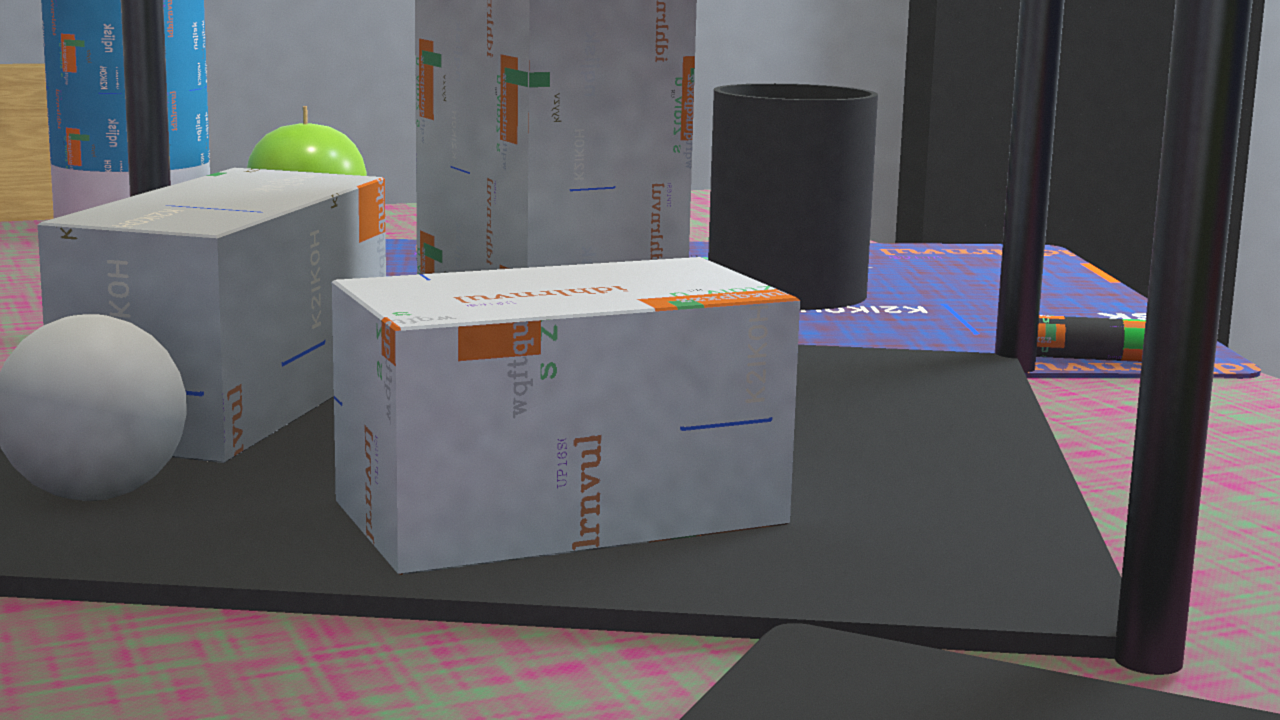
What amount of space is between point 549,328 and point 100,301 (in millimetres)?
177

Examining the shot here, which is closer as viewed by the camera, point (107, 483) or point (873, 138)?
point (107, 483)

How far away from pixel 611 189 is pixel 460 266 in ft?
0.241

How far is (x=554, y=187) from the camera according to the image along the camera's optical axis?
60.7 cm

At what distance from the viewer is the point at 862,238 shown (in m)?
0.878

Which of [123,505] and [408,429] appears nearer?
[408,429]

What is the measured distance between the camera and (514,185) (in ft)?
2.006

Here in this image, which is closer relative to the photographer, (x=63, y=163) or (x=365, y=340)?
(x=365, y=340)

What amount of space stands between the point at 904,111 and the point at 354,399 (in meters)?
2.517

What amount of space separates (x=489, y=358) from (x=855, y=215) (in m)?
0.408

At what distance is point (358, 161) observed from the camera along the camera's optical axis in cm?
101.7

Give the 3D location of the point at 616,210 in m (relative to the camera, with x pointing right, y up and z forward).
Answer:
(-0.008, 0.051, 0.621)

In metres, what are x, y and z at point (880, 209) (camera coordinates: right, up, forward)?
(0.476, 0.298, 3.574)

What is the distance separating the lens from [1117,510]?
0.595 metres

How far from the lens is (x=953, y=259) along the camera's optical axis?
1004mm

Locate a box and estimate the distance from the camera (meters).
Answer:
(225, 288), 0.583 meters

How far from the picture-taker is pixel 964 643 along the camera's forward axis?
47.3cm

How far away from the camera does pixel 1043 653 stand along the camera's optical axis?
0.471 m
